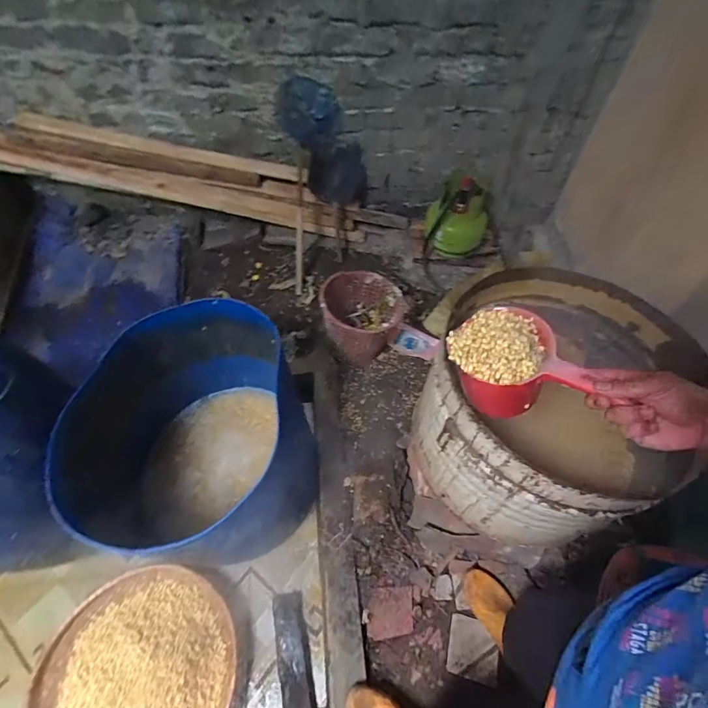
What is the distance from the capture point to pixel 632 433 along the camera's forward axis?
0.467 m

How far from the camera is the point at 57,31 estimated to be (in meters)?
1.272

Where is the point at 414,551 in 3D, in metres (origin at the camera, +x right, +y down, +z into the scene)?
(0.181, 0.591, 1.203)

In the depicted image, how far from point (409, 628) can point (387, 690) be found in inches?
5.82

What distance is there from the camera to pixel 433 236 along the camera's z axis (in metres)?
1.699

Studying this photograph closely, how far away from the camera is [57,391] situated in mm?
985

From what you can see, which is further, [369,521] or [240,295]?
[240,295]

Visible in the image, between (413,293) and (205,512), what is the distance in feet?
4.000

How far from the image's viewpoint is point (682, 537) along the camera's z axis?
123.1 centimetres

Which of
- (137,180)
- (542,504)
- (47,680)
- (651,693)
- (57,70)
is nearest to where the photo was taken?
(651,693)

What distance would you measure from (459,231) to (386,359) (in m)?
0.632

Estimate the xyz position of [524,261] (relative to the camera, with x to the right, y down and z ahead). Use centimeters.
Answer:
(72.8, -39.4, 171.2)

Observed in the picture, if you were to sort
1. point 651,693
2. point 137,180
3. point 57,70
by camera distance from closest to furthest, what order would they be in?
point 651,693 → point 57,70 → point 137,180

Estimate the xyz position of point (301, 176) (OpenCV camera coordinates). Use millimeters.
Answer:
(-216, -731, 1650)

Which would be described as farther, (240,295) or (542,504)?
(240,295)

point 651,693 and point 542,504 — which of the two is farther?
point 542,504

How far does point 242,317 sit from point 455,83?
1118 millimetres

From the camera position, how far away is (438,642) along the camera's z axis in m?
1.101

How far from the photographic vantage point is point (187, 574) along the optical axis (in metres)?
1.278

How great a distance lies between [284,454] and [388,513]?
48.0 cm

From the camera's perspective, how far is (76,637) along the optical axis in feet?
3.861

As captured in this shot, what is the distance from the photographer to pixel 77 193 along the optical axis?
170.5 cm

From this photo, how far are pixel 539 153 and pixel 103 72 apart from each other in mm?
1660
